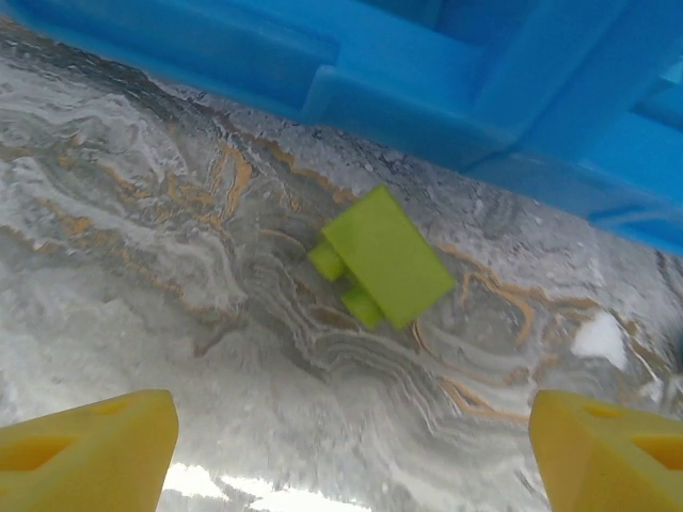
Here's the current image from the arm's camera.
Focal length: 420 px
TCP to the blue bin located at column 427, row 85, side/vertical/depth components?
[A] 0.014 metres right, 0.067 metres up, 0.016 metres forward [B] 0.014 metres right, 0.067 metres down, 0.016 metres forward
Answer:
A
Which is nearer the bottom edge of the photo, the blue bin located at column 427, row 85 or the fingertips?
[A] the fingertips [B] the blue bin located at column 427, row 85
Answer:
A
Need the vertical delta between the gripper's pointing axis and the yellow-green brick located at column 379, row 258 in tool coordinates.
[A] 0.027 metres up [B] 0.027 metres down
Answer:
A
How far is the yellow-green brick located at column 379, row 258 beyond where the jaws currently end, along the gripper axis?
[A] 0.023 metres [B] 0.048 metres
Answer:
A
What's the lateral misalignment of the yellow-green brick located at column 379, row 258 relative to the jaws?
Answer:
0.006 metres right.
